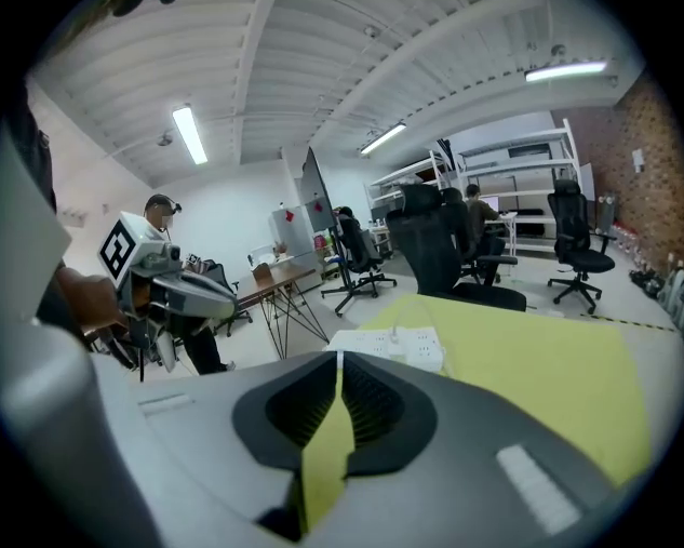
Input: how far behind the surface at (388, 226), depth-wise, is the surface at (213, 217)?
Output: The gap is 1.60 metres.
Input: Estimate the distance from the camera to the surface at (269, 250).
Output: It's roughly 2.09 metres from the lens.
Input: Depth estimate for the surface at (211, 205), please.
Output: Somewhere near 2.32 metres.
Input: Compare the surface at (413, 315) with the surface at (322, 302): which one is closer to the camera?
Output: The surface at (413, 315) is in front.
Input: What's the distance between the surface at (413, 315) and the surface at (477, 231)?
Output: About 1.70 metres.
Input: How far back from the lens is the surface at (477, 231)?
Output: Approximately 1.40 metres.
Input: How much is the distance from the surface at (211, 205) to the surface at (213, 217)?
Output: My estimate is 0.23 metres.
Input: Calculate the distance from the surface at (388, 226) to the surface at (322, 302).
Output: 1.75 metres
